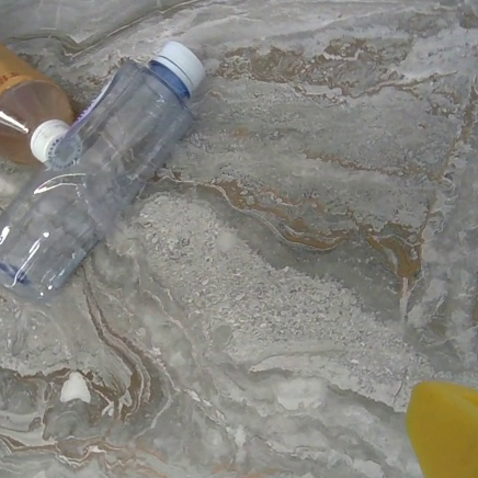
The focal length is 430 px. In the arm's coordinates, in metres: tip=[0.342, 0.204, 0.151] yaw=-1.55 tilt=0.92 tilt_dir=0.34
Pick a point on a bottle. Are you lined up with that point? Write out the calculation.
Bottle: pixel (20, 112)
Spot straight below the gripper: (304, 417)
Error right in the image ≈ -0.151 m
Error up in the image ≈ 0.190 m
Image right, in the arm's axes = (cos(yaw), sin(yaw)) = (cos(-1.55), sin(-1.55)) = (0.021, -1.000)
Image up, in the arm's axes = (-sin(yaw), cos(yaw)) = (1.000, 0.021)
Move = error right × image right + error up × image up = -0.151 × (0.021, -1.000) + 0.190 × (1.000, 0.021) = (0.187, 0.155) m
New position = tip + move = (0.342, 0.204) + (0.187, 0.155) = (0.529, 0.359) m
Length of the move = √(0.187² + 0.155²) = 0.243 m
Lined up (within 0.02 m)? 0.243 ≥ 0.02, so no
